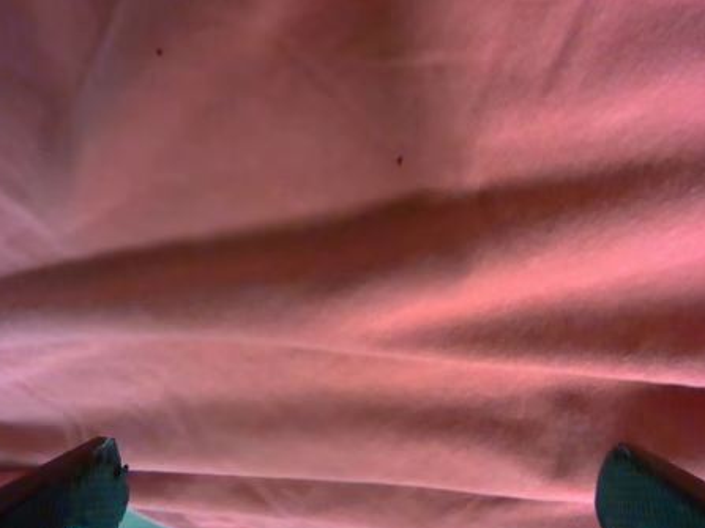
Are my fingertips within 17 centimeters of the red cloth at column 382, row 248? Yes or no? yes
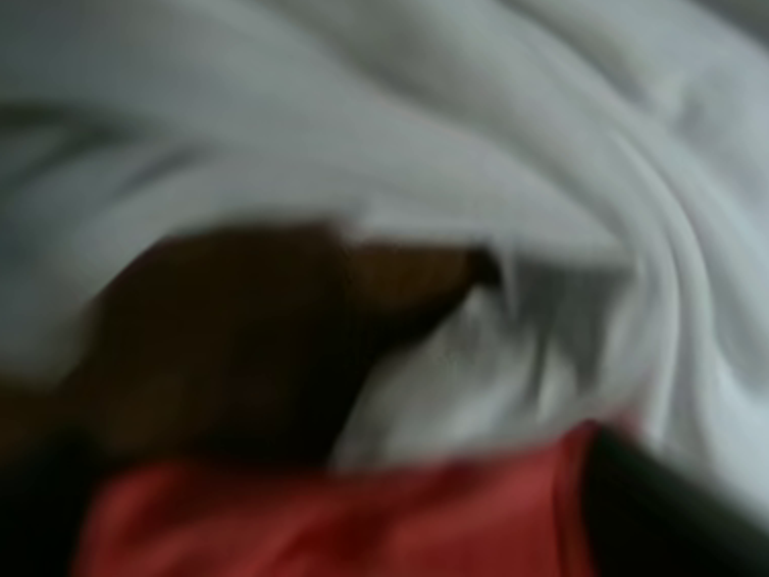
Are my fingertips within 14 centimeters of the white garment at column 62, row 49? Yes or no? yes
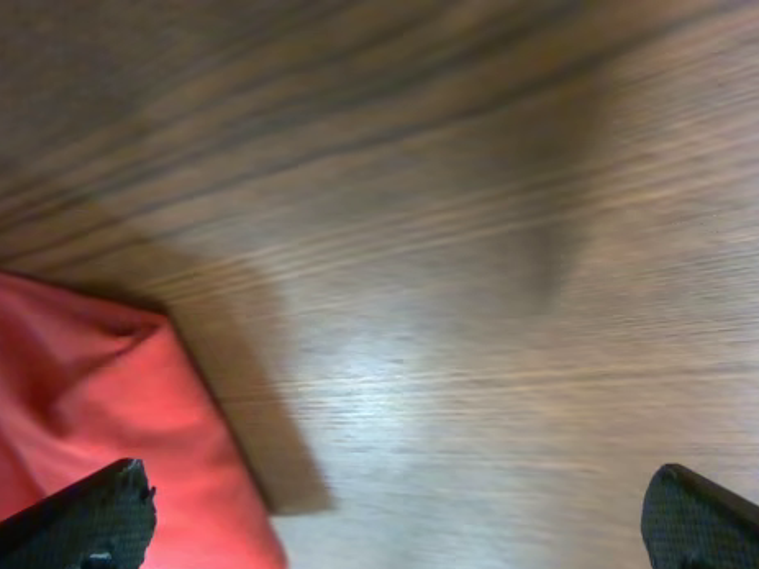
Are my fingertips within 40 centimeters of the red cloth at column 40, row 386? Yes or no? yes
